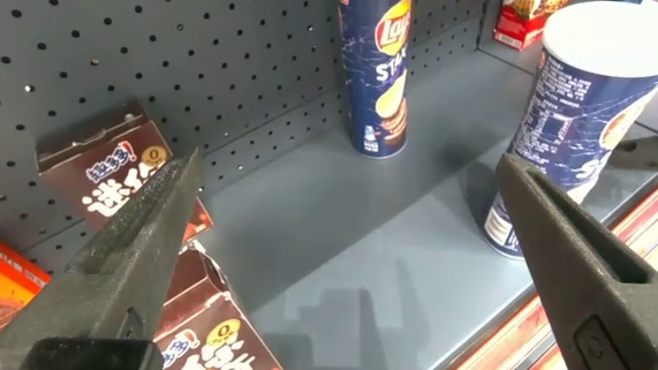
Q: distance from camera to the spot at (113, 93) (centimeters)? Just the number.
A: 32.1
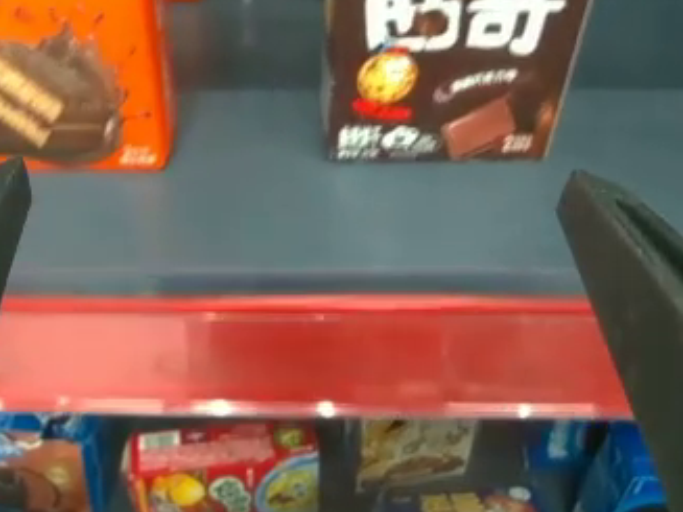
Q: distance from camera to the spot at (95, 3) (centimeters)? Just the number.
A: 21.8
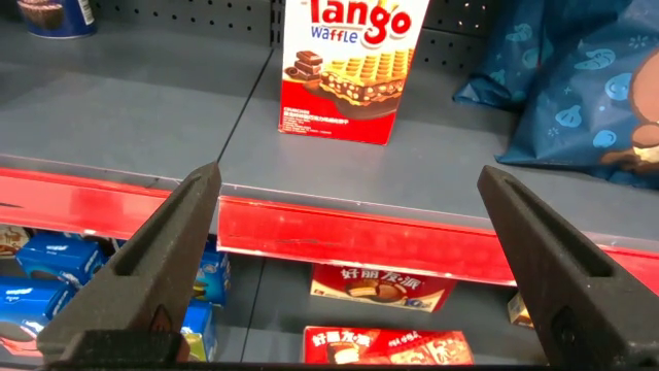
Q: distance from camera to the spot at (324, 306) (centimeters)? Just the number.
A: 66.1
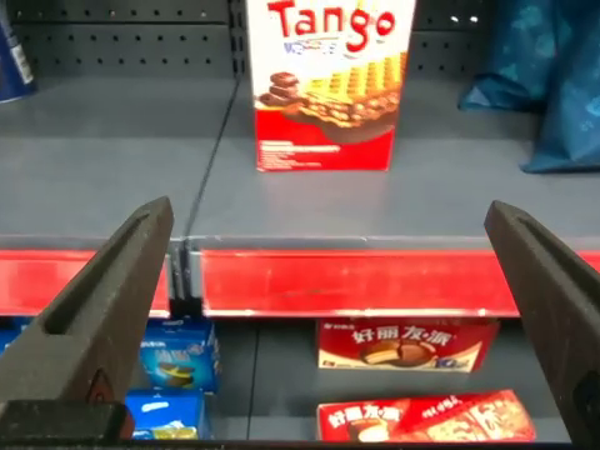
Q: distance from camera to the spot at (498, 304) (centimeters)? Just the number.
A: 26.3
